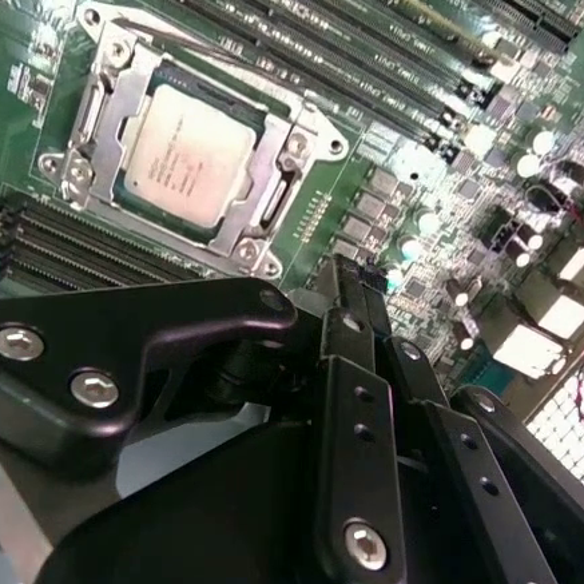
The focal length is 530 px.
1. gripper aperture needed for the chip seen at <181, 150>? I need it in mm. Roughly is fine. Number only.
40
